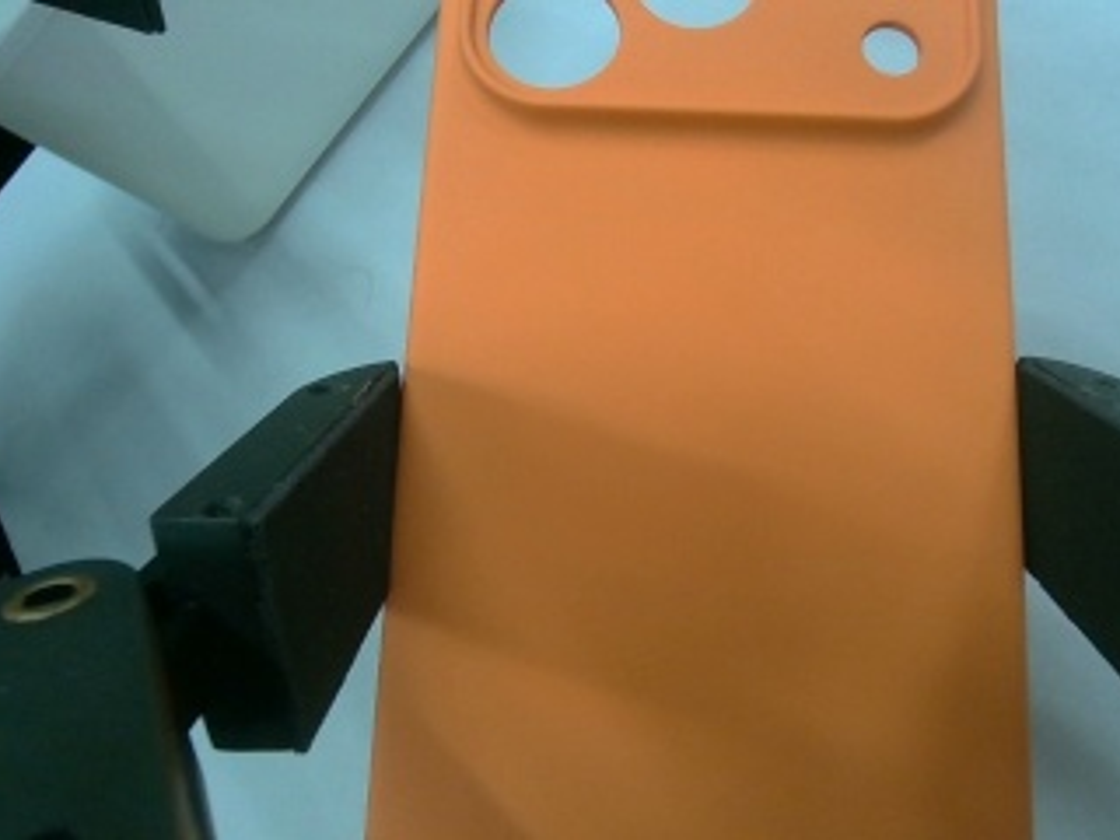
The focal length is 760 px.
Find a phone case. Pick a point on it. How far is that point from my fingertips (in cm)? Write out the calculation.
Where the fingertips would meet: at (710, 464), depth: about 11.2 cm
Phone case: at (705, 624), depth: about 7.8 cm
Ahead = object depth - fingertip depth = 7.8 - 11.2 = -3.4 cm
Right of the fingertips: about -0.3 cm
Down from the fingertips: about 1.5 cm
Straight-line distance = sqrt(ahead^2 + right^2 + down^2) = sqrt((-3.4)^2 + (-0.3)^2 + 1.5^2) = 3.7 cm
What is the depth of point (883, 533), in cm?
8.0
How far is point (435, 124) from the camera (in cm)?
8.7
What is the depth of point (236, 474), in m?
0.065
